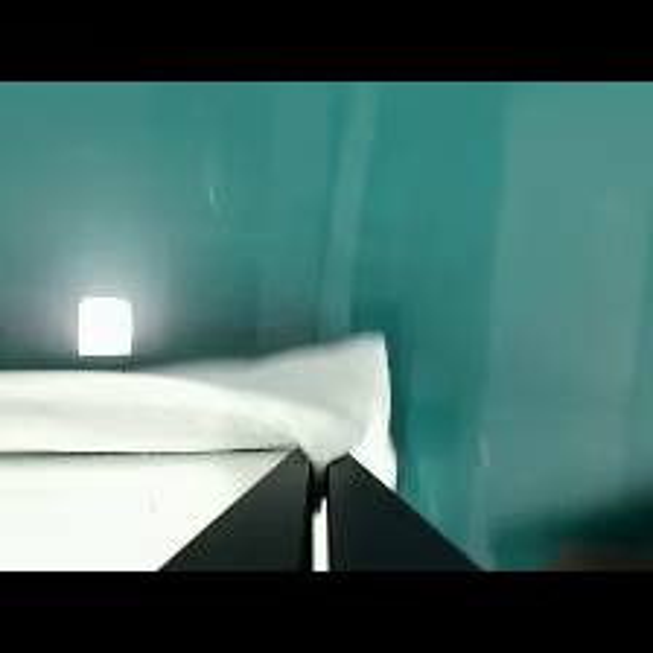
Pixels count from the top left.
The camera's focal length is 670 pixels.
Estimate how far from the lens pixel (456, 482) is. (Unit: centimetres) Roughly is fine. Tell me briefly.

About 29 cm.

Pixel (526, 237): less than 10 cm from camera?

nope

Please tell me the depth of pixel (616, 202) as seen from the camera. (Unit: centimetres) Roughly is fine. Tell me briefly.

28 cm or so.

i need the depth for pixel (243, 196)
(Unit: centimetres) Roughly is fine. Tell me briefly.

Around 29 cm.

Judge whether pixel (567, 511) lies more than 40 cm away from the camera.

nope

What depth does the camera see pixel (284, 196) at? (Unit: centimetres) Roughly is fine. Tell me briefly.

Roughly 29 cm from the viewpoint.

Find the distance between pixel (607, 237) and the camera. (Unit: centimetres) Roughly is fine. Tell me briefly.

28 cm.

